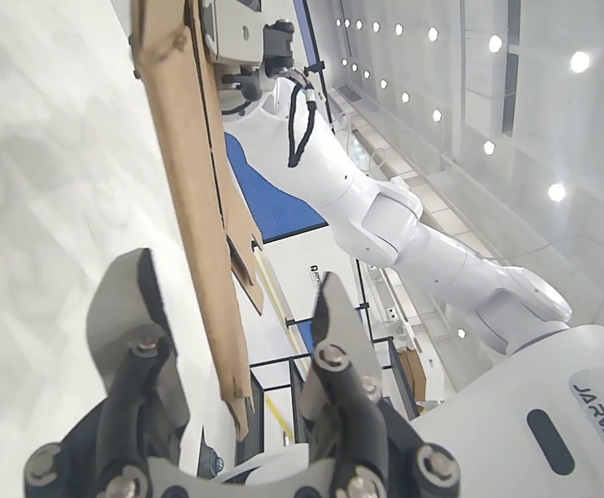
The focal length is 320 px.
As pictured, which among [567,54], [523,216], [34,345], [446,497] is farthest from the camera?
[523,216]

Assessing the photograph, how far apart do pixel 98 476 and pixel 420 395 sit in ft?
6.97

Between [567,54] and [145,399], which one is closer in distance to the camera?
[145,399]

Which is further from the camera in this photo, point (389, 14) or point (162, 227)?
point (389, 14)

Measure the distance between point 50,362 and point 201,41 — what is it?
231 mm

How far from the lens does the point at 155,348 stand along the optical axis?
0.278 ft

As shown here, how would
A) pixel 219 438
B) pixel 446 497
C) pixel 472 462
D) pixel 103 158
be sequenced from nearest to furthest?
1. pixel 446 497
2. pixel 103 158
3. pixel 472 462
4. pixel 219 438

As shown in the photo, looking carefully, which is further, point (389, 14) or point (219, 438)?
point (389, 14)

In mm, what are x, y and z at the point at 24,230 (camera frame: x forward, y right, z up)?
(205, -209, 16)

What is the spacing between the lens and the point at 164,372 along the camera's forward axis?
83 millimetres

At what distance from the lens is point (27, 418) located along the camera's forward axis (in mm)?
164

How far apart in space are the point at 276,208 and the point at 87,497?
3550mm

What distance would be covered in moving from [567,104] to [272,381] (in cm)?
419.1

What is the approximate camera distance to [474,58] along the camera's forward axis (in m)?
4.72

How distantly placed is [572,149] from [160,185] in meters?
4.67

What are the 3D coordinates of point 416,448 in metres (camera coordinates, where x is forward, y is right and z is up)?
(0.071, 0.026, -0.045)

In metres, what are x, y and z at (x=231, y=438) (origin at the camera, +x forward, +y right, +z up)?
(1.870, -0.436, -1.219)

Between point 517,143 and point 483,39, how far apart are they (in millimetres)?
1402

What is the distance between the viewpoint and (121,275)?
97mm

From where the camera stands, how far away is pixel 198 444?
1.258 ft

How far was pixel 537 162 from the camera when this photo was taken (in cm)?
429.1

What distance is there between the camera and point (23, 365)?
6.82 inches

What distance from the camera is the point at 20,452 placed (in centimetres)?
15.2
